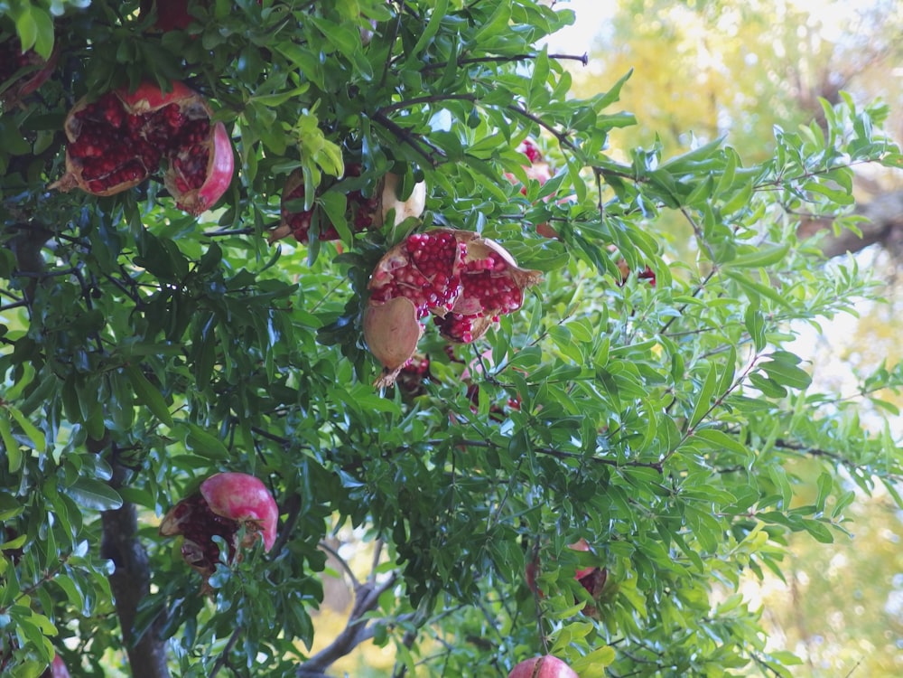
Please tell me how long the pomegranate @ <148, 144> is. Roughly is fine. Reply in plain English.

4 inches end to end.

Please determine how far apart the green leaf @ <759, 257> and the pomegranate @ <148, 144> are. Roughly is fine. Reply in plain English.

Looks like 16 inches.

